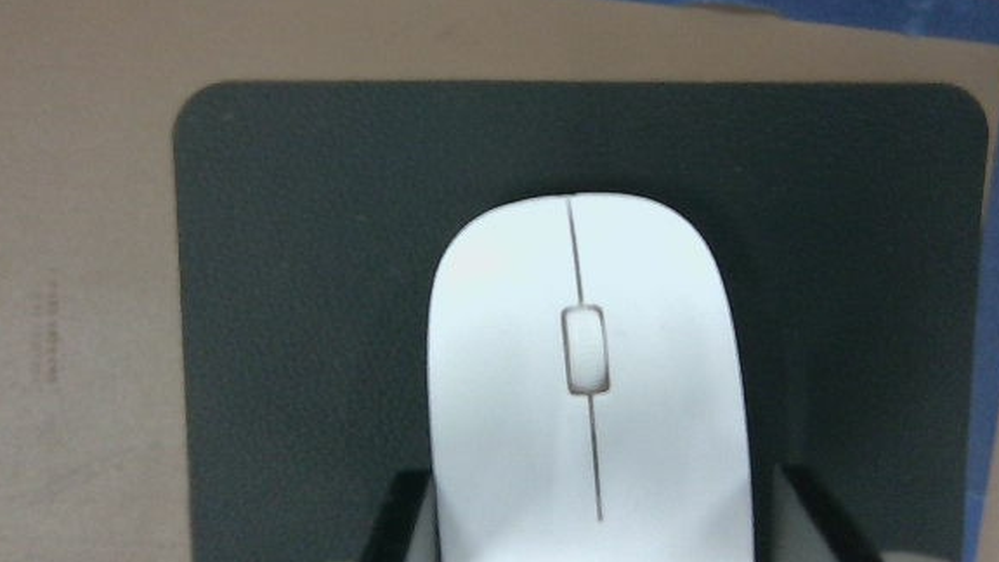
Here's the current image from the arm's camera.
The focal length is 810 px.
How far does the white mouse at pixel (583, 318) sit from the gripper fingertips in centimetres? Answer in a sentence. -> The straight-line distance between the gripper tips and the white mouse at pixel (583, 318) is 4.0 cm.
